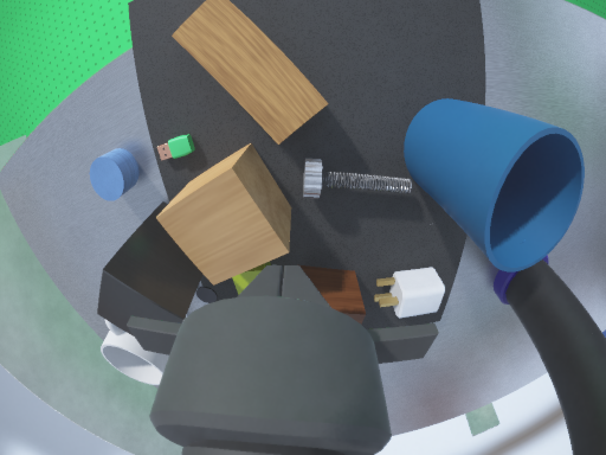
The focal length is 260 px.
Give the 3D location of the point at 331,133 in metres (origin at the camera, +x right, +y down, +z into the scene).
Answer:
(0.021, -0.069, 0.183)

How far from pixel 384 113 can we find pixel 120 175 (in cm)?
21.0

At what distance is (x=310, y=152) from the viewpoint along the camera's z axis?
0.190 m

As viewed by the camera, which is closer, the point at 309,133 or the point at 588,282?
the point at 309,133

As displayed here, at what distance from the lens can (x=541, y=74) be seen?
142mm

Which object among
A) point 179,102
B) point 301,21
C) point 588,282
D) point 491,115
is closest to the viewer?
point 491,115

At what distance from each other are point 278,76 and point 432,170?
10.9cm

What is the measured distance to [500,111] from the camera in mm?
105

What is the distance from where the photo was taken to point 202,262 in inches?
6.45

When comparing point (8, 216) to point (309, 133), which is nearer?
point (309, 133)

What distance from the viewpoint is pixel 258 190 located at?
15.7cm

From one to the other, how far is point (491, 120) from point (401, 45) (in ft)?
0.301

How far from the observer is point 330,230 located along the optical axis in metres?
0.225

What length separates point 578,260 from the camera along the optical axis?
10.43 inches

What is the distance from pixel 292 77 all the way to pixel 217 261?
124mm

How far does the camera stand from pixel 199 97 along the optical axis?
16.5 cm

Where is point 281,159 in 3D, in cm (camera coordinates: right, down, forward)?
(-1.7, -5.2, 19.2)
